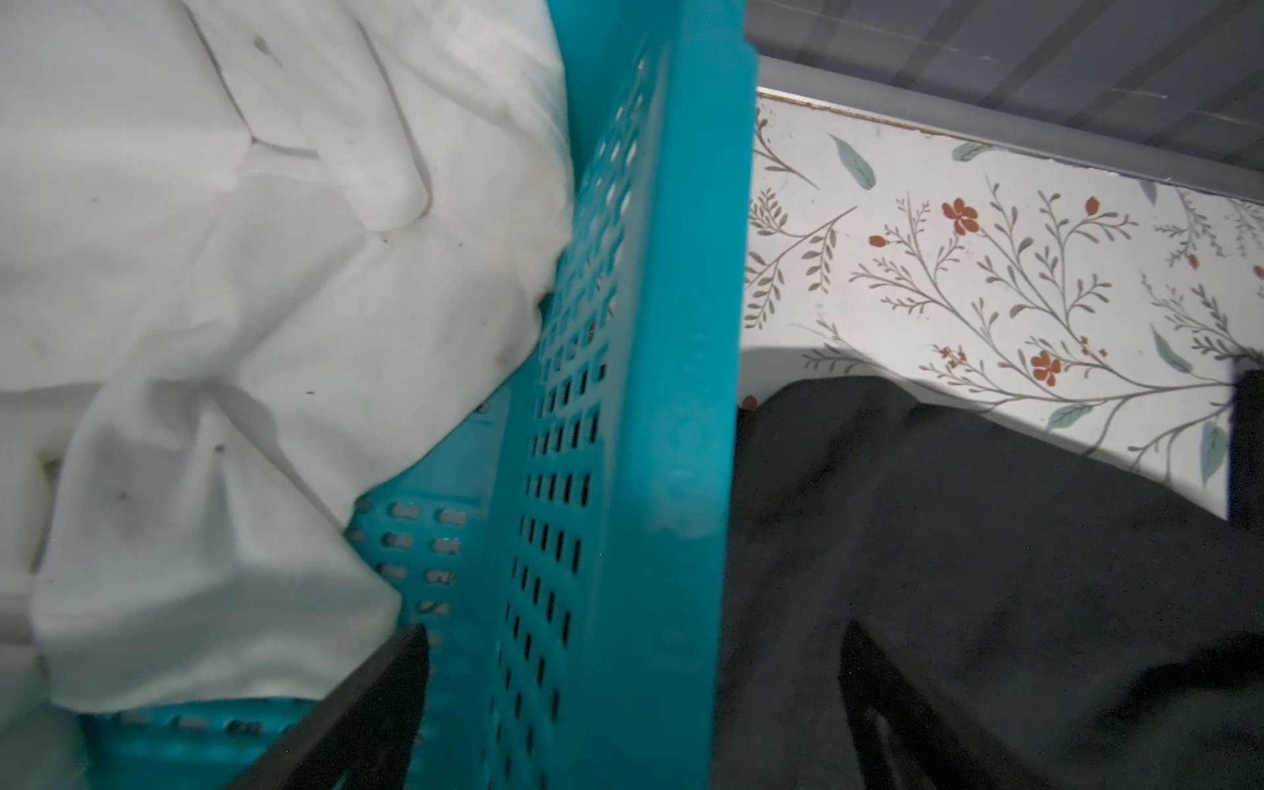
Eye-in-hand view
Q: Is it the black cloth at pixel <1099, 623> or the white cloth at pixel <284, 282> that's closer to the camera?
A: white cloth
